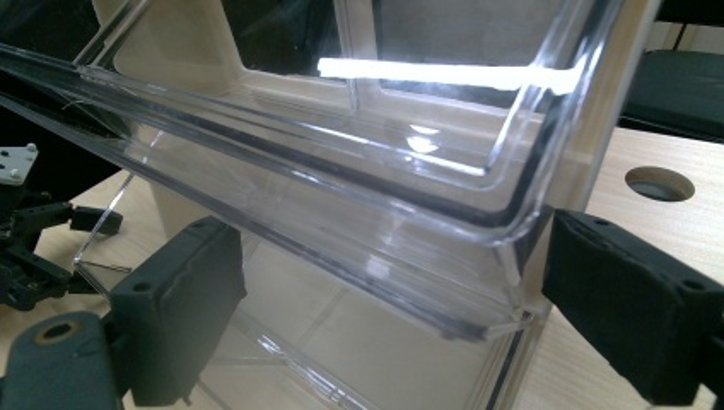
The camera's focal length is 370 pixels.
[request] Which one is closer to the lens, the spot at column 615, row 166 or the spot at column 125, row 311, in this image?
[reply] The spot at column 125, row 311.
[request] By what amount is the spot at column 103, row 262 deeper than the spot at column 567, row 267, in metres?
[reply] Approximately 0.274 m.
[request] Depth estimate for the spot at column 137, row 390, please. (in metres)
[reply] Approximately 0.068 m.
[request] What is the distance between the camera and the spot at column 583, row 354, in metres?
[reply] Approximately 0.230 m.
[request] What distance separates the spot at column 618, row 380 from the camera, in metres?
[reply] Approximately 0.216 m.
